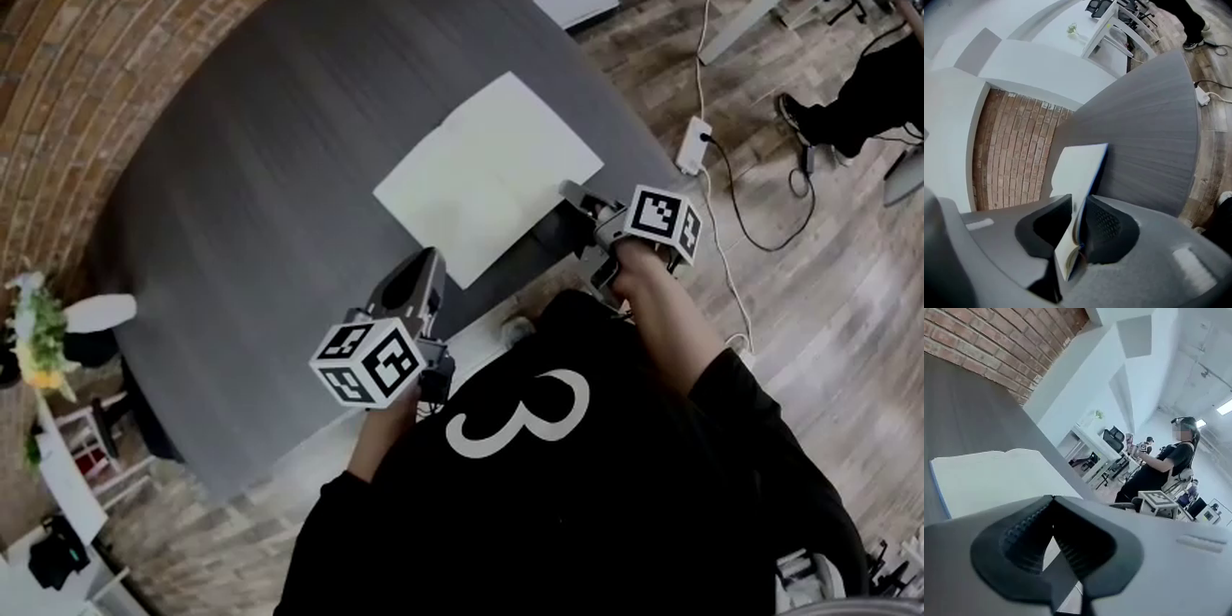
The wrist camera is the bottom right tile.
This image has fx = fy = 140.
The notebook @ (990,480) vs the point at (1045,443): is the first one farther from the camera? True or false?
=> False.
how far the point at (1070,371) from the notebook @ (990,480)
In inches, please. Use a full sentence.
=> Going straight from the point at (1070,371) to the notebook @ (990,480) covers 29.8 in.
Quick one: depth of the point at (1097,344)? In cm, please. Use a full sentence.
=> Relative to the camera, the point at (1097,344) sits at a depth of 63.2 cm.
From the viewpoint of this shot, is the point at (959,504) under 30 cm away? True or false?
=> True.
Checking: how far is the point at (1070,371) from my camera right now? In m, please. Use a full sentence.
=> The point at (1070,371) has a depth from the camera of 0.710 m.
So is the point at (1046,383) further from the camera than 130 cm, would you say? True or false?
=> False.
